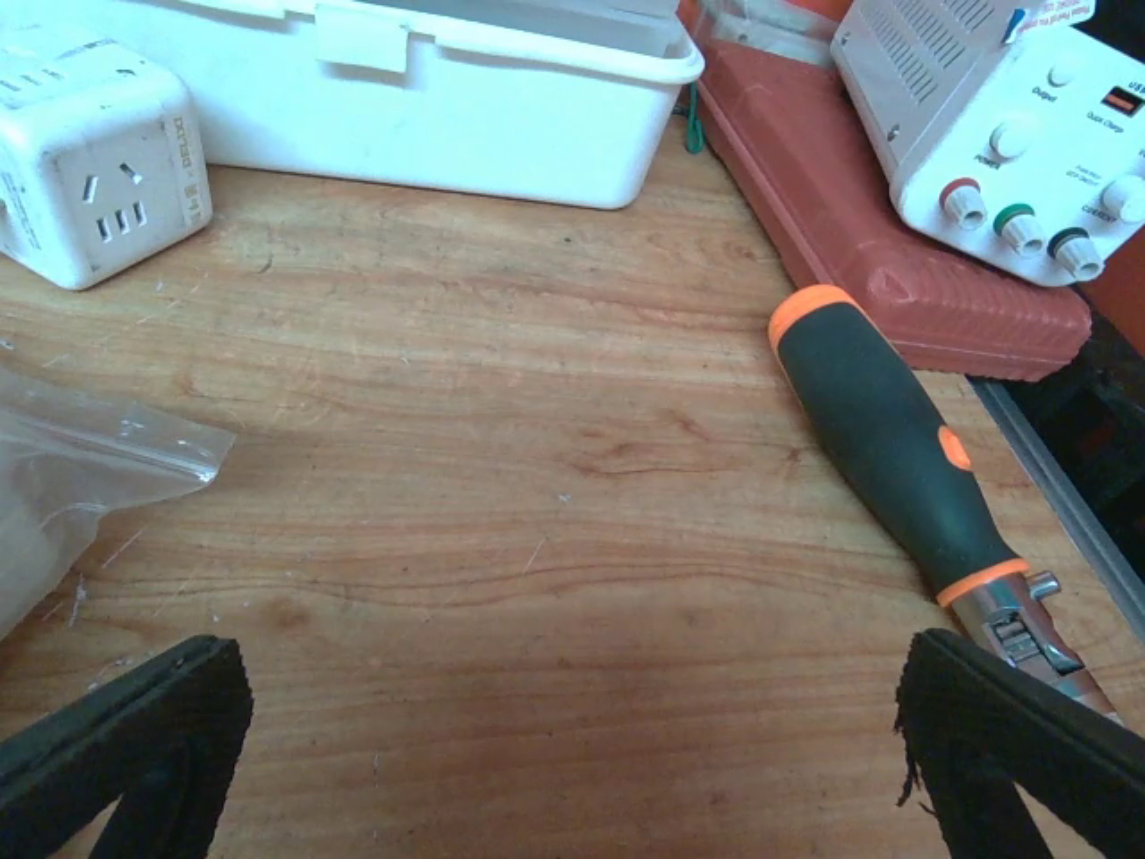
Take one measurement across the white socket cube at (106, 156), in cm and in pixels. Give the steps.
True span ≈ 7.4 cm
Edges: (106, 38), (106, 278)
Span in pixels = 278 − 38 = 240 px
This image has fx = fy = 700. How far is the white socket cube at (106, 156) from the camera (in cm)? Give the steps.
Distance = focal length × true span / span in pixels = 700 × 7.4 / 240 = 21.6 cm
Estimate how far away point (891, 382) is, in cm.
22.7
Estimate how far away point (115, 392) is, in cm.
20.0
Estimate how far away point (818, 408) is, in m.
0.240
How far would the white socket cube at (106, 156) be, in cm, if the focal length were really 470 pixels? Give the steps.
Distance = focal length × true span / span in pixels = 470 × 7.4 / 240 = 14.5 cm
